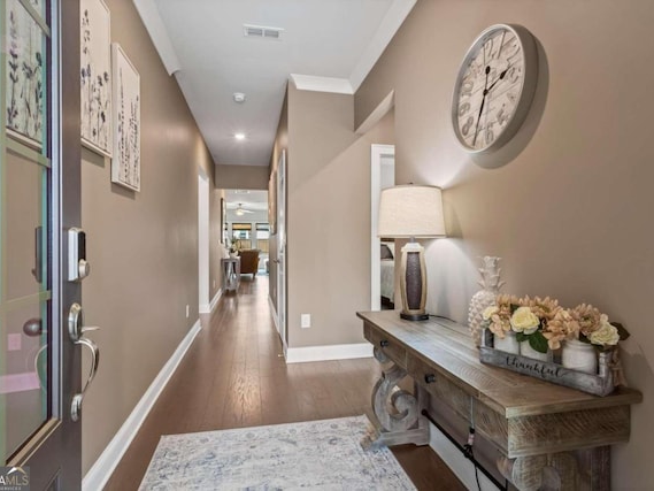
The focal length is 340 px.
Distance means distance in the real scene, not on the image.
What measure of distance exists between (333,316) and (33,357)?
2.74 metres

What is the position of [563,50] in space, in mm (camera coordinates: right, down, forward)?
(755, -624, 1087)

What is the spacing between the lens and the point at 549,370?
93 centimetres

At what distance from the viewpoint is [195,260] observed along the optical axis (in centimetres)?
433

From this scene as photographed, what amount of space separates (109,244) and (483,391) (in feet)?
5.69

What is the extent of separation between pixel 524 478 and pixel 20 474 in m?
1.11

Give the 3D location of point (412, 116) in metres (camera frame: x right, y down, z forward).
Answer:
(0.53, -0.80, 2.11)

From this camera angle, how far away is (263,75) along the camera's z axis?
3.10m

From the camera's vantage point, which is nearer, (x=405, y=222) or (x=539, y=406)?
(x=539, y=406)

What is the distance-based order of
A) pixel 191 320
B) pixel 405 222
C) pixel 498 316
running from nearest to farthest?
pixel 498 316 → pixel 405 222 → pixel 191 320

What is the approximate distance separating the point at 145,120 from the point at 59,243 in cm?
194

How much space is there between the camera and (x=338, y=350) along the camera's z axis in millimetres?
3287

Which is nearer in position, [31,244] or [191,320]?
[31,244]

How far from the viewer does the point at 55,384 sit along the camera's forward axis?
27.5 inches

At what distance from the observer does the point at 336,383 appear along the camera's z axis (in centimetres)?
271

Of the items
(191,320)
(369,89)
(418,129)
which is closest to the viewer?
(418,129)

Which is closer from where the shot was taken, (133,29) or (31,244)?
(31,244)

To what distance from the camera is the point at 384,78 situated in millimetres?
2554

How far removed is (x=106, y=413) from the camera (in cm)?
164

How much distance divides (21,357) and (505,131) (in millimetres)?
1554

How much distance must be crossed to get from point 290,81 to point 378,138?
1.02 meters

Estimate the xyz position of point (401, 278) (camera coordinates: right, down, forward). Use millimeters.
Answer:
(385, 172, 1753)

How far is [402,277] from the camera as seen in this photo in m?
1.74
